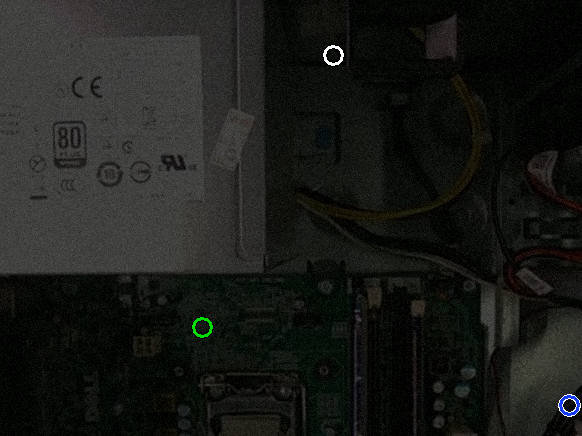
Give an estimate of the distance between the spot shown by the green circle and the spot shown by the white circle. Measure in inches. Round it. 6 inches
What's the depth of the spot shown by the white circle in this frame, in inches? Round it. 11 inches
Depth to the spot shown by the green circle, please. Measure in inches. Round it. 12 inches
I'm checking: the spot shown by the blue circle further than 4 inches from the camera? yes
